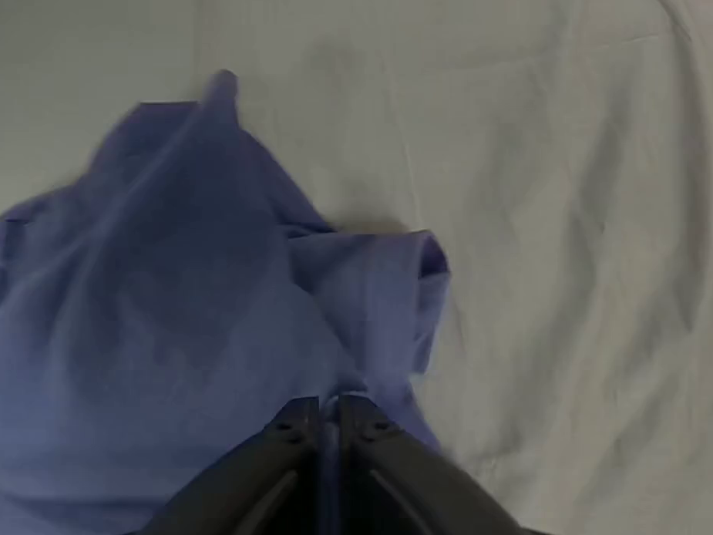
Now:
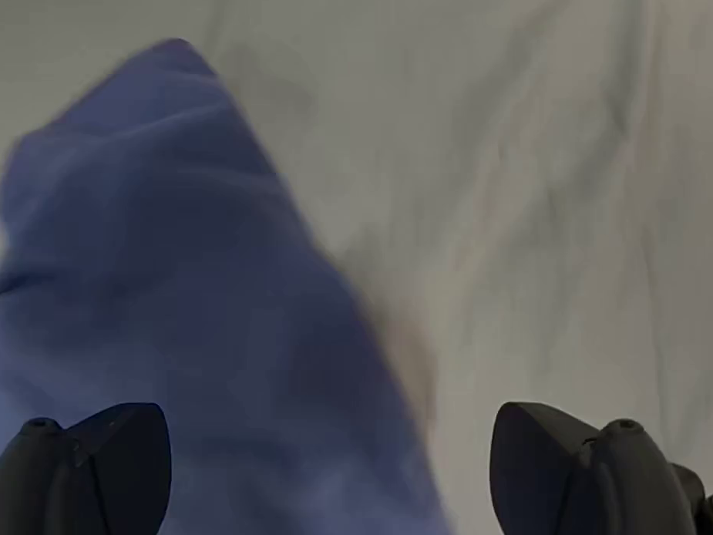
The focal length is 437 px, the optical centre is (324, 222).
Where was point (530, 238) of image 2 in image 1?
[590, 505]
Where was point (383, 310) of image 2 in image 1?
out of view
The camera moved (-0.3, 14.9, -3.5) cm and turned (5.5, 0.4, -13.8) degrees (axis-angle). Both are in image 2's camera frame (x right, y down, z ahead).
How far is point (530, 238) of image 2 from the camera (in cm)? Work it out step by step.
Match in image 1: (590, 505)
Lens distortion: too large to triangulate
Depth by eye ≈ 16.1 cm
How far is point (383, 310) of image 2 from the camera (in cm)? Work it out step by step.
Match in image 1: out of view, so can't triangulate
Depth by eye ≈ 15.3 cm
